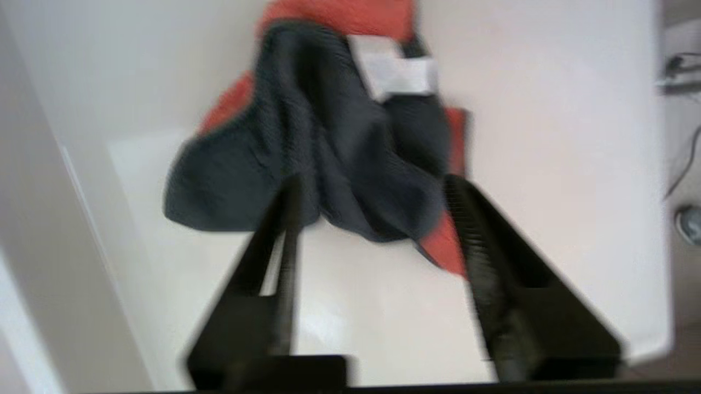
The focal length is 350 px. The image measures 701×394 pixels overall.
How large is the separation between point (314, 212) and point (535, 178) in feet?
0.49

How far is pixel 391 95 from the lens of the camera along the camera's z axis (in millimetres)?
208

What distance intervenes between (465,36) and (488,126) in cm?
6.1

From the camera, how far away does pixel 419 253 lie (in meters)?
0.25

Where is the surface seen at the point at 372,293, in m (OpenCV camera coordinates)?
(0.014, 0.067, 0.250)

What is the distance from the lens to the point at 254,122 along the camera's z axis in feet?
0.64

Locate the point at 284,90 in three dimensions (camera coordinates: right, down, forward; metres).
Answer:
(-0.037, -0.058, 0.191)

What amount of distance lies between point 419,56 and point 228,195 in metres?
0.14

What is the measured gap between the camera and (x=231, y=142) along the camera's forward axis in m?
0.20

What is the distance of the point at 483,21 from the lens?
230 mm

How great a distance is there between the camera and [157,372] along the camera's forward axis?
240mm

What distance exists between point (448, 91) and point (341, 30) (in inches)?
3.23

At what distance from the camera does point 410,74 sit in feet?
0.67

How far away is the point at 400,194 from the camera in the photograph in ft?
0.69

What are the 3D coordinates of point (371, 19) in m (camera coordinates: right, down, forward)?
(0.010, -0.100, 0.196)

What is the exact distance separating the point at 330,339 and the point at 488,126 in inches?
7.15

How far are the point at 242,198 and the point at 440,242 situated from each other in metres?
0.13

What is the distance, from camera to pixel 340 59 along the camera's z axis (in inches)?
7.47
